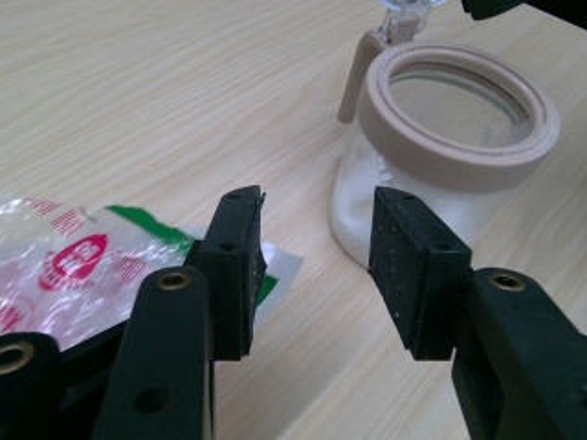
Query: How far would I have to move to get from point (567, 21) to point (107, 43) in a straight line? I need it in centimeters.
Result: around 49.4 cm
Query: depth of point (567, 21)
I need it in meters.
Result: around 0.458 m
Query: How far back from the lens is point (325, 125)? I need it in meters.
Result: around 0.283 m
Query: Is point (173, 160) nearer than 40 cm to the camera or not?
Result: yes
